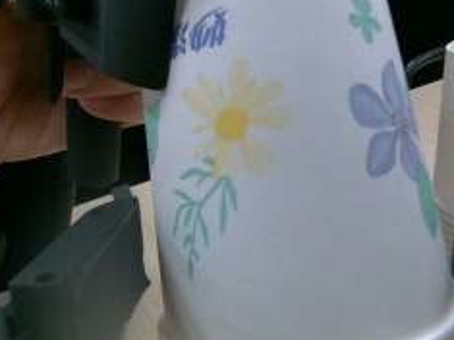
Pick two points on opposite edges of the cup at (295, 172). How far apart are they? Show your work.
Real size ≈ 5.2 cm
Endpoints: (154, 181), (424, 165)
Size in the image = √((424 - 154)² + (181 - 165)²) = 270 px
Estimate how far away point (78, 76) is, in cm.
15.6
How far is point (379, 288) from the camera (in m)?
0.074
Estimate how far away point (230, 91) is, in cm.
7.2
